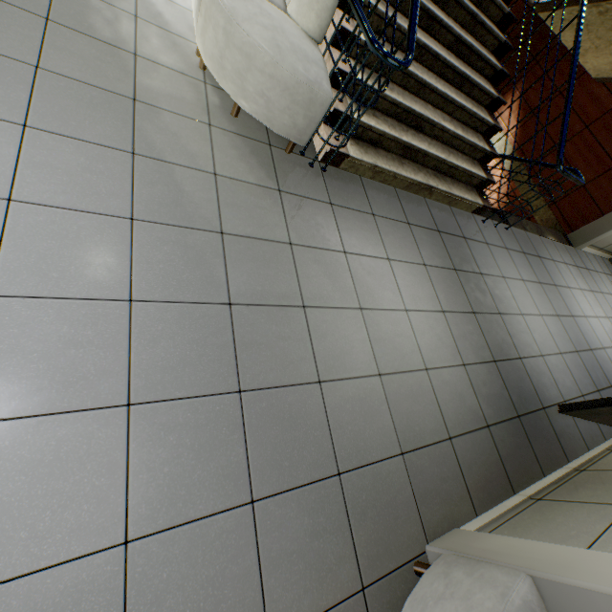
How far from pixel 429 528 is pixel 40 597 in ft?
5.98

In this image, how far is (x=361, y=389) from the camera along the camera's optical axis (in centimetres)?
199

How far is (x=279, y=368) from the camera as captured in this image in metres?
1.76

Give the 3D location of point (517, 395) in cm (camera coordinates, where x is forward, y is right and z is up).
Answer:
(285, 197, -83)

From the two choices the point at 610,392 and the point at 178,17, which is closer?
the point at 178,17

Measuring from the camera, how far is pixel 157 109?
213 centimetres

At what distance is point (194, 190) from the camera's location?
1993 mm

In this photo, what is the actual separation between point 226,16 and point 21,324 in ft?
7.42

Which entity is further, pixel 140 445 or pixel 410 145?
pixel 410 145

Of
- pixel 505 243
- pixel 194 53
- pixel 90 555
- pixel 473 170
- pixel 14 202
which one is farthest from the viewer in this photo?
pixel 505 243

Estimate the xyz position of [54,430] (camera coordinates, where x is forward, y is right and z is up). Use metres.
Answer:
(1.18, -0.97, -0.48)

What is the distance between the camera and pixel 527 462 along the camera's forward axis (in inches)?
98.7

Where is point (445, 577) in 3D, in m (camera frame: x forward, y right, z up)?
(1.41, 0.64, -1.24)

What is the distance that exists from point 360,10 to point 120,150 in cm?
188

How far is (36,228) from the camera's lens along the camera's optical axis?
1442mm

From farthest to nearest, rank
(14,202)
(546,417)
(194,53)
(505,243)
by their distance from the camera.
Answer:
(505,243) → (546,417) → (194,53) → (14,202)

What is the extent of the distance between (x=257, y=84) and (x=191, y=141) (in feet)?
2.04

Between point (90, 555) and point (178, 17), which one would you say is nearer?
point (90, 555)

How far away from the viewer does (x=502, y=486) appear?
7.38ft

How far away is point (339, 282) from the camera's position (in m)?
2.30

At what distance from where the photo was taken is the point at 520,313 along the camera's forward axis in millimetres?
3607

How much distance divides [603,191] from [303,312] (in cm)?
693

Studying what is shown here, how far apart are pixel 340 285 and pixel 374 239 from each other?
737mm
